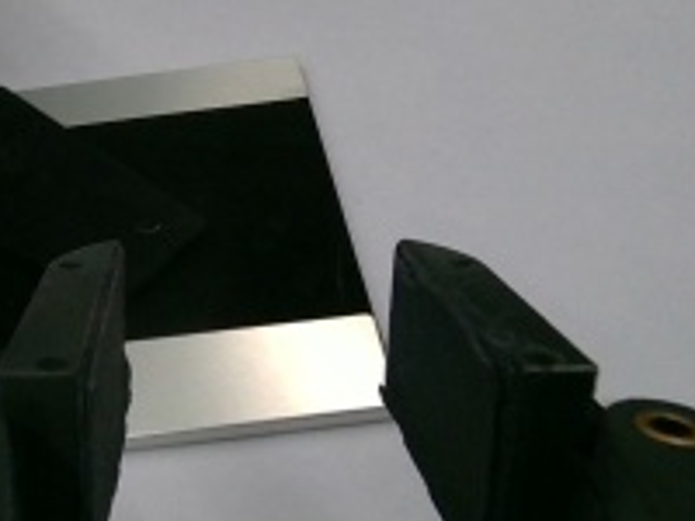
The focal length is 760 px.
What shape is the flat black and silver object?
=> Rectangular, as far as visible
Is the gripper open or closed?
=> The gripper is open, with a wide gap between its two fingers.
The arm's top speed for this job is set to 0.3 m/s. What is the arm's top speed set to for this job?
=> 0.3 m/s
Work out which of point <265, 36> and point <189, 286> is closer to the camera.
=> point <189, 286>
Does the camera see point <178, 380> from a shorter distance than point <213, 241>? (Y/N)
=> Y
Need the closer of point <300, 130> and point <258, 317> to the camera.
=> point <258, 317>
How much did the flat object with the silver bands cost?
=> Can't tell from the photo
